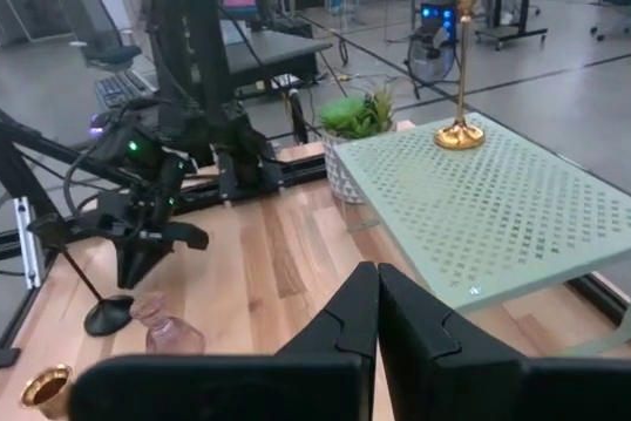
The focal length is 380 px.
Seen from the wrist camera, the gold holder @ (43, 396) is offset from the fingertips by 0.22 metres left.
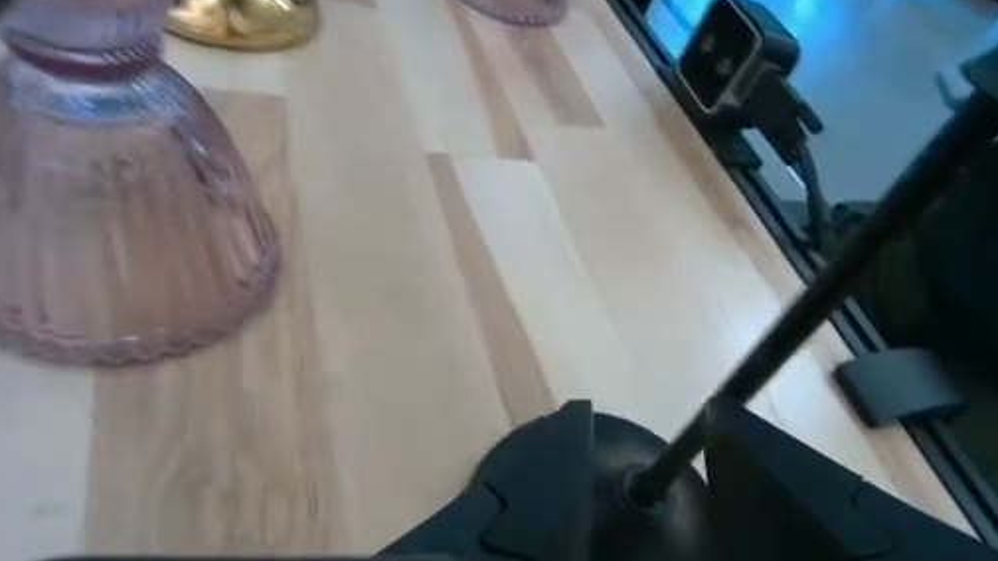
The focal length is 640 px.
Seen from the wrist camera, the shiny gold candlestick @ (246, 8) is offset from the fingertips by 0.14 metres left.
